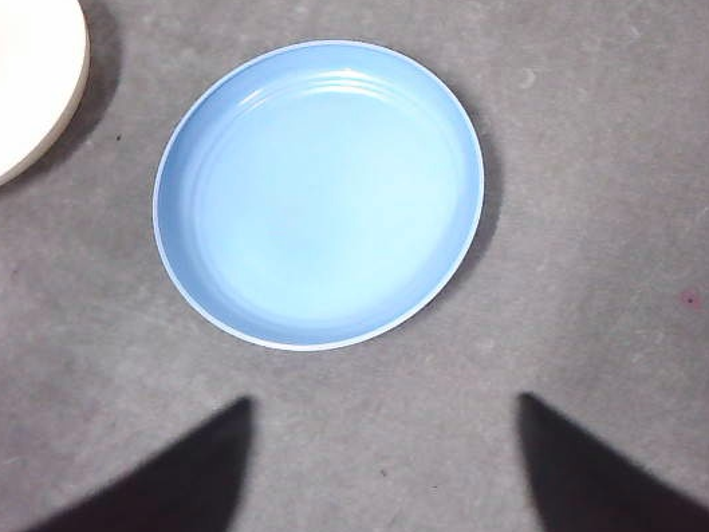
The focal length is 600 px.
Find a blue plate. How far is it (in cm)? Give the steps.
Position in the image: (316, 203)
Endpoints: (154, 195), (481, 195)
Apparent size = 481 - 154 = 327 px
Actual size: about 19.5 cm
Depth = focal length * actual size / apparent size = 600 * 19.5 / 327 = 35.8 cm
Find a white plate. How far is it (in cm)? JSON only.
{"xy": [16, 63], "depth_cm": 44.4}
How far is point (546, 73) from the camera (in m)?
0.390
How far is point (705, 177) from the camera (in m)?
0.355
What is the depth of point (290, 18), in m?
0.431
